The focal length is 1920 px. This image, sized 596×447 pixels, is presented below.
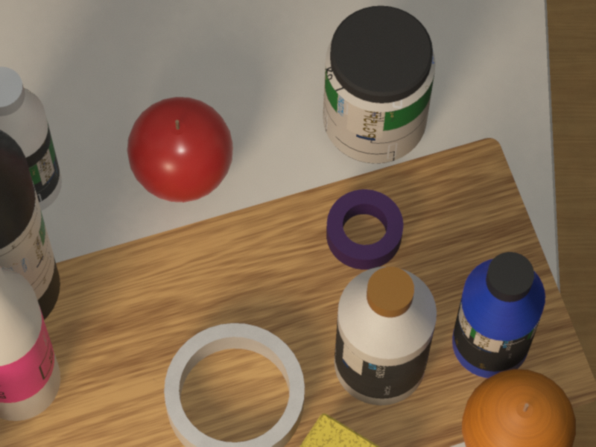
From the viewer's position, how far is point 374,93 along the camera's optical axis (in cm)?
131.0

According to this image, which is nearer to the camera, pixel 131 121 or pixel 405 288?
pixel 405 288

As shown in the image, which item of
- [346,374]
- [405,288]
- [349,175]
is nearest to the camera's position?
[405,288]

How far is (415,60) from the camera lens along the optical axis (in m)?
1.319

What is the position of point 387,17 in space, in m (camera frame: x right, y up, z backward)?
(0.062, 0.143, -1.332)

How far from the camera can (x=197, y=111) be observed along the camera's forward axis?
1352 millimetres

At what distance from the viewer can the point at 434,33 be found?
1453mm

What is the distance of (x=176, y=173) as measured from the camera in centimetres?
134.1

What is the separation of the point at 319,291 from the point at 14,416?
0.232m

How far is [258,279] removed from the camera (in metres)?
1.372

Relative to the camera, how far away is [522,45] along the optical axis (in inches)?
57.06

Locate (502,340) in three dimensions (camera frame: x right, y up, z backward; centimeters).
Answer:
(13.6, -7.8, -127.3)

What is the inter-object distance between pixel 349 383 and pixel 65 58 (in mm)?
337

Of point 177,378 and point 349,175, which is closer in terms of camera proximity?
point 177,378

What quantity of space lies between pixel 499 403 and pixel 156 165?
0.956ft

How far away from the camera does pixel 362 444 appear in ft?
4.220

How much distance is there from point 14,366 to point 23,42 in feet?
1.032
